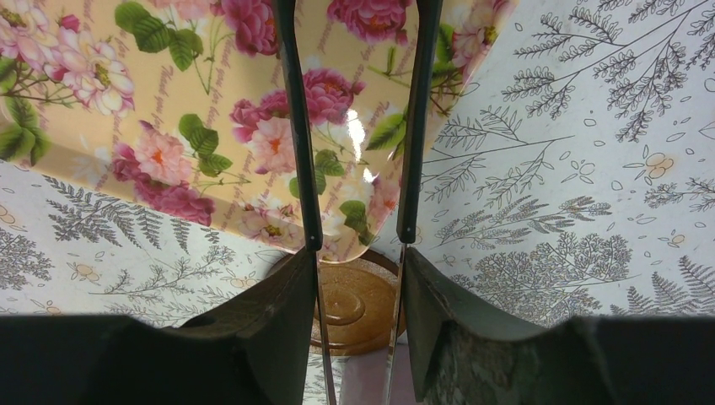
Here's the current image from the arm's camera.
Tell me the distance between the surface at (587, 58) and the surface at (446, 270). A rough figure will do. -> Straight line: 6 in.
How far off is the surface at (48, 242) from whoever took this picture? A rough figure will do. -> Roughly 9 in from the viewpoint.
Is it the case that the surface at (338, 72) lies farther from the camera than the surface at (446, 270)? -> no
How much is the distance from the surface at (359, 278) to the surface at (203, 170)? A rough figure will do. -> Approximately 5 in.
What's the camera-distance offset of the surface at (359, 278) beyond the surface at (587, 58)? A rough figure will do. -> By about 3 in.
